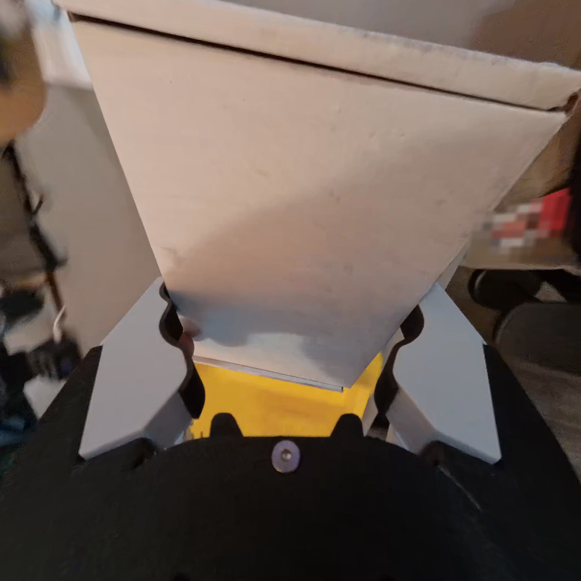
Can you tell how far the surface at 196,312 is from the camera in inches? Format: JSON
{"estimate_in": 5}
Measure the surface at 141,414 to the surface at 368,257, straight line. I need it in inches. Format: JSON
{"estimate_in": 3}
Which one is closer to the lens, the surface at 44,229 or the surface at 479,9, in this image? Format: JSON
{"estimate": "surface at 479,9"}
